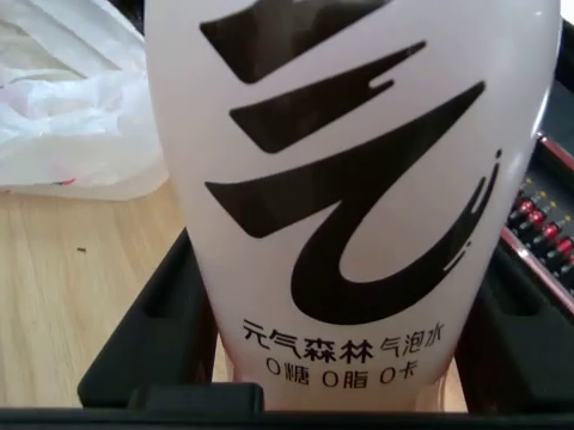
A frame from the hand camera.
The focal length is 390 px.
does the camera sit more than 6 cm from the spot at (447, 337)
(Y/N)
Answer:
Y
camera to the spot at (59, 30) distance pls
[centimetres]
Answer:
40.7
Depth-wise, the spot at (85, 253) or the spot at (264, 312): which comes first?
Answer:
spot at (264, 312)
Please verify whether the lens is less than 4 cm from the spot at (225, 290). (Y/N)
Answer:
N
What margin of depth does the spot at (535, 183) have over the spot at (93, 45)? [centimetres]
Answer:
180.1
